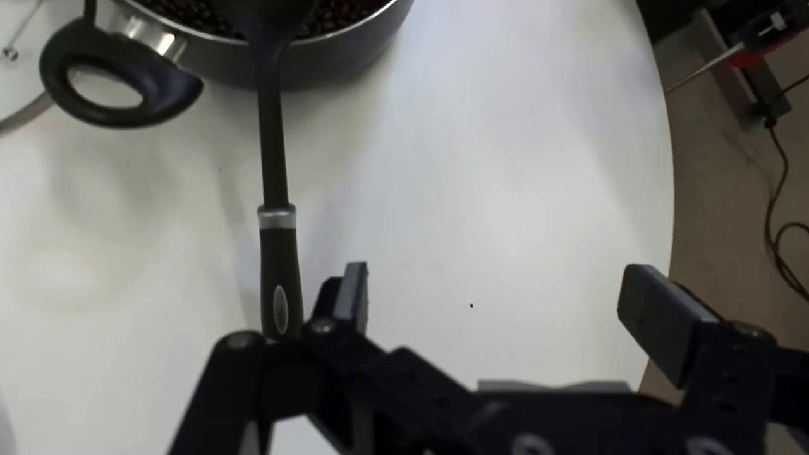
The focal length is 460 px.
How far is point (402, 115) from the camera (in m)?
0.398
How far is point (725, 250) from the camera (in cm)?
136.9
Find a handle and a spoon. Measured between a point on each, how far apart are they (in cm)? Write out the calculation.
Handle: at (79, 45), depth ≈ 26.0 cm
Spoon: at (268, 19), depth ≈ 27.0 cm
Difference in the image plane ≈ 10.4 cm
Depth difference = 27.0 − 26.0 = 1.0 cm
Straight-line distance = √(difference in the image plane² + depth difference²) = √(10.4² + 1.0²) = 10.4 cm
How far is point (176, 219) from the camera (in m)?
0.357
